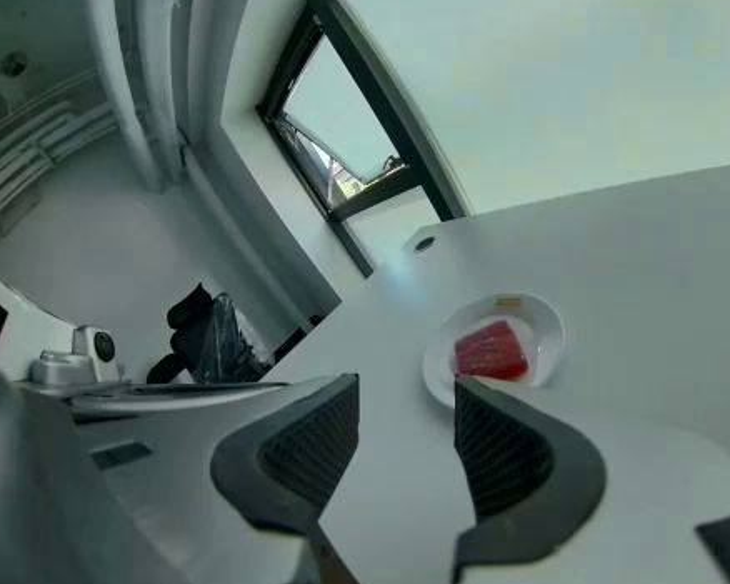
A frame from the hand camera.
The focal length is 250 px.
Operator: Which object lies further away from the lens, point (334,161) or the plate seen at (544,317)?
Robot: point (334,161)
Operator: How far into the scene is the meat seen at (494,349), counting from the camera, in mm?
Robot: about 224 millimeters
Operator: Need depth of point (304,299) from the camera. Report lengths in mm.
Robot: about 2353 millimeters
Operator: Is point (279,134) or is point (477,157) the farther one from the camera?
Robot: point (279,134)
Operator: Of point (530,247) and point (347,64), which has the smaller depth?
Robot: point (530,247)
